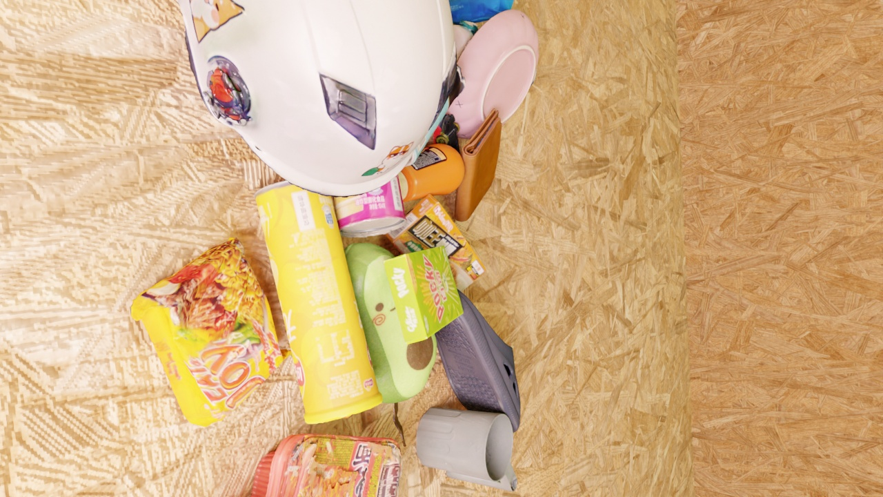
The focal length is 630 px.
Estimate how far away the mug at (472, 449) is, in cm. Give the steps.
Opposite edges: (416, 448), (512, 448)
Real size across the view ~ 12.7 cm
Size in pixels = 512 - 416 = 96 px
Depth = focal length * real size / size in pixels = 630 * 12.7 / 96 = 83.3 cm
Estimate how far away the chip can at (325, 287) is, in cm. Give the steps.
Opposite edges: (286, 181), (341, 418)
Real size across the view ~ 22.2 cm
Size in pixels = sqrt((341 - 286)**2 + (418 - 181)**2) = 243 px
Depth = focal length * real size / size in pixels = 630 * 22.2 / 243 = 57.6 cm
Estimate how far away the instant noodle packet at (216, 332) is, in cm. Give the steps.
Opposite edges: (180, 268), (247, 396)
Real size across the view ~ 12.1 cm
Size in pixels = sqrt((247 - 180)**2 + (396 - 268)**2) = 144 px
Depth = focal length * real size / size in pixels = 630 * 12.1 / 144 = 52.9 cm
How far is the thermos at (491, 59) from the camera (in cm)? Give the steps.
Opposite edges: (502, 11), (502, 97)
Real size across the view ~ 12.8 cm
Size in pixels = 97 - 11 = 86 px
Depth = focal length * real size / size in pixels = 630 * 12.8 / 86 = 93.8 cm
